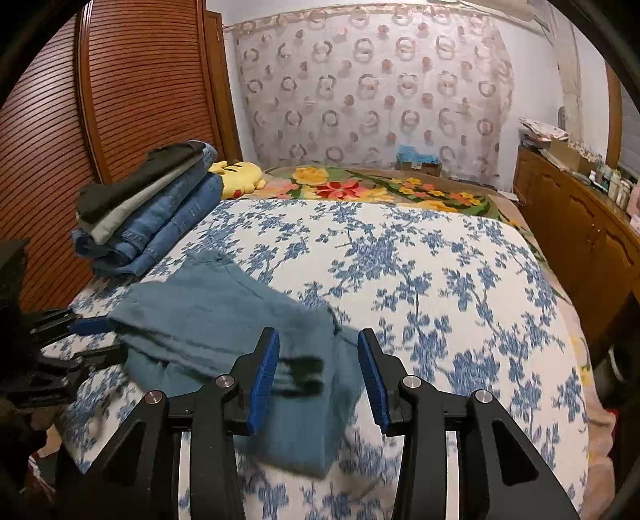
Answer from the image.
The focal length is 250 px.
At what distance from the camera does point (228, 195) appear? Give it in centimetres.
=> 101.2 cm
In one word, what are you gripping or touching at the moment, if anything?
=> Nothing
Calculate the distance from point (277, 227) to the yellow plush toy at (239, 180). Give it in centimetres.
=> 86.5 cm
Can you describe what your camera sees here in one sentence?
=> My gripper jaws are open in front of a crumpled blue-grey garment on a blue-and-white floral cloth, with a stack of folded clothes to the left and a curtained window behind.
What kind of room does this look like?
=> A bedroom
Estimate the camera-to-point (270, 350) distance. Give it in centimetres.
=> 9.9 cm
